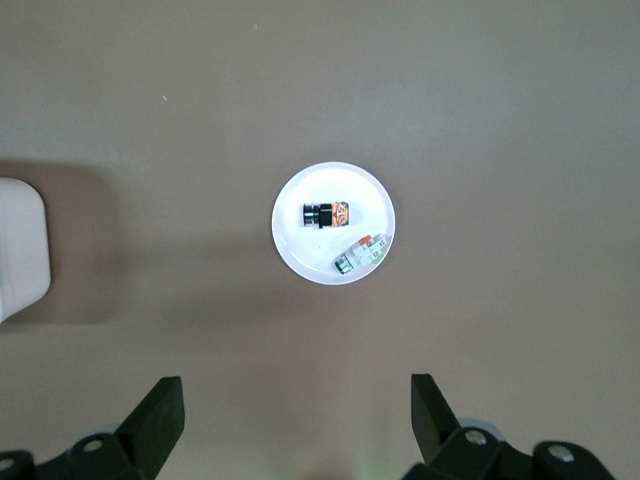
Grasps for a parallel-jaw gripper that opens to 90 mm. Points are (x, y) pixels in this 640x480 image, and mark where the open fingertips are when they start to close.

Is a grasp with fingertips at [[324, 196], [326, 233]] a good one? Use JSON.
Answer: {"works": true}

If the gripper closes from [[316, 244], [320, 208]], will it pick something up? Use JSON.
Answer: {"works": false, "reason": "finger_hits_object"}

